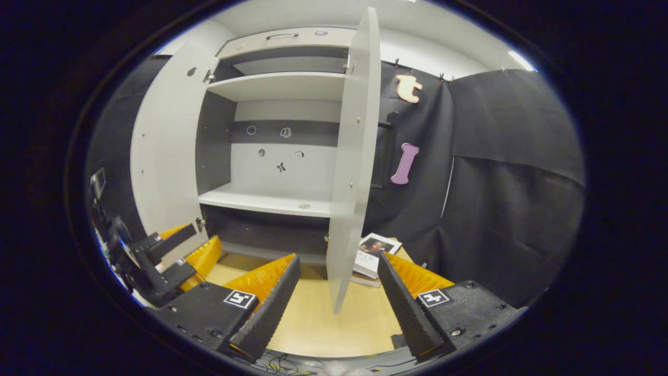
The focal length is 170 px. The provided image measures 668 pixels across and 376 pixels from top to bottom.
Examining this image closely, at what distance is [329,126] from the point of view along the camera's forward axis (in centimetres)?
61.9

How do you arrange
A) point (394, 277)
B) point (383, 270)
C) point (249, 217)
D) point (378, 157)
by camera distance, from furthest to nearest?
point (378, 157) > point (249, 217) > point (383, 270) > point (394, 277)

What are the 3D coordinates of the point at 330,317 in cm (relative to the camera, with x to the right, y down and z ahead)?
(-1.3, 47.2, 40.5)

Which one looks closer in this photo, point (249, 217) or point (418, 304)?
point (418, 304)

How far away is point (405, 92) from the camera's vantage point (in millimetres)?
842

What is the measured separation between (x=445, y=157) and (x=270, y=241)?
1.18 m

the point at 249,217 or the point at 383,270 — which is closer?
the point at 383,270

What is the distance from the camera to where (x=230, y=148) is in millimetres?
608

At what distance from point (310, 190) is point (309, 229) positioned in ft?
0.74

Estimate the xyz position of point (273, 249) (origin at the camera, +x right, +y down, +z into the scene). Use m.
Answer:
(-0.244, 0.264, 0.603)

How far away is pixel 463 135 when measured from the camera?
0.79m

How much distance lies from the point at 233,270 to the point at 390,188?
1020 millimetres

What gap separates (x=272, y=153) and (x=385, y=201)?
2.519 feet

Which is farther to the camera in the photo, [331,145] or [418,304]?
[331,145]

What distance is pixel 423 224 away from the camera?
1088 mm

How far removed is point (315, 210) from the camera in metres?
0.50

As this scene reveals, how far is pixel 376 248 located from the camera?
68.5 cm

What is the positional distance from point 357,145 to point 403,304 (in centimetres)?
20.3

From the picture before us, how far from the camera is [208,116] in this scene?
0.40 metres

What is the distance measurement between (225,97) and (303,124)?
373 millimetres

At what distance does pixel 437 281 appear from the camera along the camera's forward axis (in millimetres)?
79

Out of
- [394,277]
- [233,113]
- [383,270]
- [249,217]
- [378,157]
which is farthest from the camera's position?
[378,157]

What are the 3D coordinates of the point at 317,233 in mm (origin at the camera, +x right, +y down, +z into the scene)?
(-79, 220, 753)
